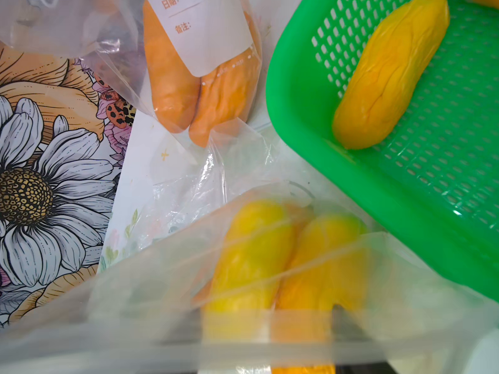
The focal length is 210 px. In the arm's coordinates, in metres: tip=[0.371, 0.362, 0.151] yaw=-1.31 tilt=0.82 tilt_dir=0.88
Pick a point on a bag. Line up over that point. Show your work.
Bag: at (198, 54)
Going straight down, the gripper lands at: (340, 271)
Gap right in the picture ≈ -0.095 m
Gap up in the picture ≈ 0.190 m
Picture right, in the arm's axes = (cos(yaw), sin(yaw)) = (cos(-1.31), sin(-1.31)) = (0.258, -0.966)
Picture up, in the arm's axes = (-sin(yaw), cos(yaw)) = (0.966, 0.258)
Move = gap right * picture right + gap up * picture up = -0.095 * (0.258, -0.966) + 0.190 * (0.966, 0.258) = (0.159, 0.141) m
Goal = tip + move = (0.371, 0.362) + (0.159, 0.141) = (0.530, 0.503) m
Distance to move = sqrt(0.159^2 + 0.141^2) = 0.213 m
Lined up to begin with (within 0.02 m)? 0.213 >= 0.02, so no
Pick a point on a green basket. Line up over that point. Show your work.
Green basket: at (465, 182)
Going straight down, the gripper lands at: (340, 271)
Gap right in the picture ≈ 0.101 m
Gap up in the picture ≈ 0.072 m
Picture right, in the arm's axes = (cos(yaw), sin(yaw)) = (cos(-1.31), sin(-1.31)) = (0.258, -0.966)
Picture up, in the arm's axes = (-sin(yaw), cos(yaw)) = (0.966, 0.258)
Move = gap right * picture right + gap up * picture up = 0.101 * (0.258, -0.966) + 0.072 * (0.966, 0.258) = (0.096, -0.079) m
Goal = tip + move = (0.371, 0.362) + (0.096, -0.079) = (0.467, 0.283) m
Distance to move = sqrt(0.096^2 + (-0.079)^2) = 0.124 m
Lined up to begin with (within 0.02 m)? 0.124 >= 0.02, so no
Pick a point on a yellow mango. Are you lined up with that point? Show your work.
Yellow mango: at (404, 42)
Going straight down, the gripper lands at: (340, 271)
Gap right in the picture ≈ 0.068 m
Gap up in the picture ≈ 0.171 m
Picture right, in the arm's axes = (cos(yaw), sin(yaw)) = (cos(-1.31), sin(-1.31)) = (0.258, -0.966)
Picture up, in the arm's axes = (-sin(yaw), cos(yaw)) = (0.966, 0.258)
Move = gap right * picture right + gap up * picture up = 0.068 * (0.258, -0.966) + 0.171 * (0.966, 0.258) = (0.183, -0.022) m
Goal = tip + move = (0.371, 0.362) + (0.183, -0.022) = (0.554, 0.340) m
Distance to move = sqrt(0.183^2 + (-0.022)^2) = 0.184 m
Lined up (within 0.02 m)? 0.184 >= 0.02, so no
